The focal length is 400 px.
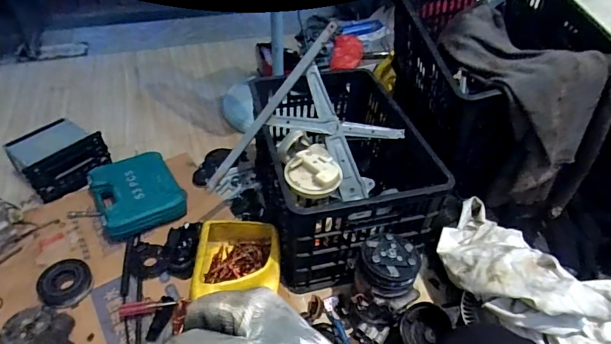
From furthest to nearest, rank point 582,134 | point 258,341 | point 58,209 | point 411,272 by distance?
point 58,209
point 582,134
point 411,272
point 258,341

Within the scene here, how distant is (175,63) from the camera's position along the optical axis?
1.771 metres

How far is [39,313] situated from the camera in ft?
2.786

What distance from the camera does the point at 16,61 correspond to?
1.753m

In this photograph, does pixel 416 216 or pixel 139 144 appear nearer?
pixel 416 216

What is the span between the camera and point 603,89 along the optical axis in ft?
2.523

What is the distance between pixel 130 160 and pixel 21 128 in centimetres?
53.8

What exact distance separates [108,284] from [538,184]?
3.224ft

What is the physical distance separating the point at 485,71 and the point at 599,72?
194 mm

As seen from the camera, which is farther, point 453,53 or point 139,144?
point 139,144

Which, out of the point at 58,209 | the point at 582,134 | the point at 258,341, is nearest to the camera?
the point at 258,341

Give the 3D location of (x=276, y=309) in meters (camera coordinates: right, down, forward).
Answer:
(-0.021, 0.100, 0.293)

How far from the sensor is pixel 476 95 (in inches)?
32.19

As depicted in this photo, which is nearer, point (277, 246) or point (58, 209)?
point (277, 246)

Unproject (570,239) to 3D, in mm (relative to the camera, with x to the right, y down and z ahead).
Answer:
(653, 165, 991)

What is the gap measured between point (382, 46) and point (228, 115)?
70.0 cm

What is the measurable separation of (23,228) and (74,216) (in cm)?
11.8

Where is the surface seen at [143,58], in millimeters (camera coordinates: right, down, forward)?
(-728, -508, 1808)

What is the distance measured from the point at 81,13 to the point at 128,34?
0.925 feet

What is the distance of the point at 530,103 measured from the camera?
76.6 centimetres

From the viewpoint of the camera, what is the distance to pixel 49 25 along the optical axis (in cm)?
193.1

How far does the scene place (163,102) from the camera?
1.509 metres

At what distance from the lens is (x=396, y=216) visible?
0.819 metres
